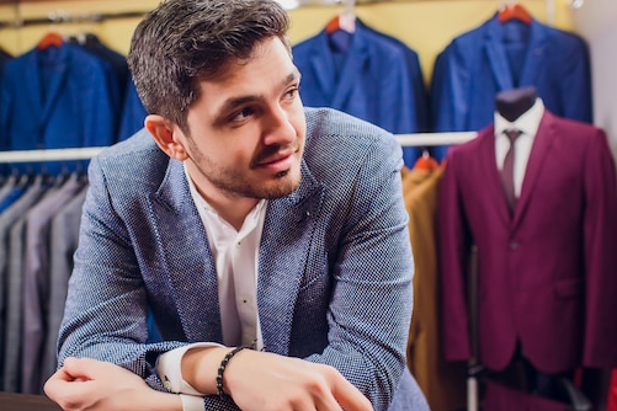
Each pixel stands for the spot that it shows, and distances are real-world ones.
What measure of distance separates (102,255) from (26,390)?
4.69 ft

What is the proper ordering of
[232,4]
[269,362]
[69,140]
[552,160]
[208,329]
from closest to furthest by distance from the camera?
[269,362] → [232,4] → [208,329] → [552,160] → [69,140]

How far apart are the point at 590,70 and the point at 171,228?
6.38 ft

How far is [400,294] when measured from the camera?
41.2 inches

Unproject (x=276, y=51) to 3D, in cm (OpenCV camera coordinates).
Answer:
(-5, -25, 102)

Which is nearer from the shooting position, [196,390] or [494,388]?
[196,390]

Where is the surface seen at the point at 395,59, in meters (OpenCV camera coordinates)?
(0.36, -0.60, 2.61)

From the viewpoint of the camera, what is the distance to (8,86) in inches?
118

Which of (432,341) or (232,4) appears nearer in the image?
(232,4)

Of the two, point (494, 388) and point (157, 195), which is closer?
point (157, 195)

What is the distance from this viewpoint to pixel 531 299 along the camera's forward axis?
81.2 inches

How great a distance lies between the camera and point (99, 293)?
1.10 metres

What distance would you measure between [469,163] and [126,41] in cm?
194

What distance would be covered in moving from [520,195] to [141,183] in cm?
135

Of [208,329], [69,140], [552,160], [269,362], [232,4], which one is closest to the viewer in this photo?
[269,362]

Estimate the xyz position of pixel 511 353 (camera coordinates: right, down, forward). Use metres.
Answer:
(0.66, 0.49, 2.09)

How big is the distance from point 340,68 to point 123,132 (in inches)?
39.7

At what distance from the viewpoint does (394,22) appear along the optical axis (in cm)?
298

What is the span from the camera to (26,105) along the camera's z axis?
2.97 m

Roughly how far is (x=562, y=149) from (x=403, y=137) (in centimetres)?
52

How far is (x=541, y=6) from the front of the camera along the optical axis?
2.85 meters

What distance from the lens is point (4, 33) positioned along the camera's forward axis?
10.9 ft

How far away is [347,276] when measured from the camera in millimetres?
1084
